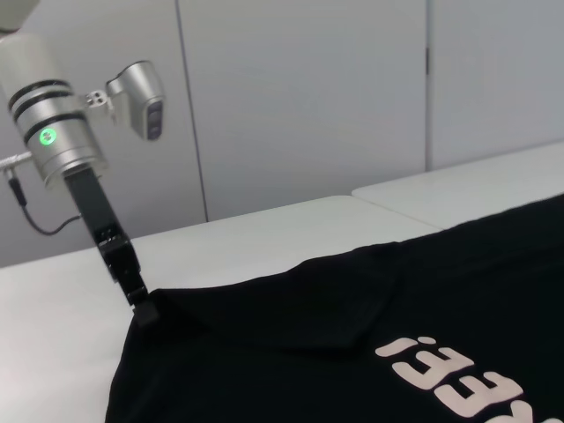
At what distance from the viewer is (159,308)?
1.621 feet

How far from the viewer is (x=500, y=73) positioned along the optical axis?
97.5cm

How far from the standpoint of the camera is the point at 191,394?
387 millimetres

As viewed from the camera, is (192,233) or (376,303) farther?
(192,233)

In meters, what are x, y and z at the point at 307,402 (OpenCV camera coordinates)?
(0.013, 0.129, 0.367)

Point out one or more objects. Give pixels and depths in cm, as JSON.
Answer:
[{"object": "cloth", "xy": [352, 335], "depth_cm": 44.6}]

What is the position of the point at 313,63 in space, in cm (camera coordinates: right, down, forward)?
(4.2, -24.1, 86.3)

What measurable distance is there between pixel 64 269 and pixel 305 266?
311 mm

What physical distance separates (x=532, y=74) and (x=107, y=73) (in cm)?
75.2

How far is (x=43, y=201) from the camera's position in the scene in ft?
2.686

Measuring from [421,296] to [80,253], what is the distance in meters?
0.459

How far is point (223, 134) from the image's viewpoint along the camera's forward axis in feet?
2.828

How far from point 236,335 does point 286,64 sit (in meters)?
0.523

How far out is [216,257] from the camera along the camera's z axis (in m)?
0.659

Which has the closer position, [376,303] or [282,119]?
[376,303]

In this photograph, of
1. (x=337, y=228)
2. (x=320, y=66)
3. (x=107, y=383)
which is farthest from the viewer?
(x=320, y=66)

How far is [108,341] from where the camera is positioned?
0.485 m

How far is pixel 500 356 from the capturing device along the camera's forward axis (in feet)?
1.308
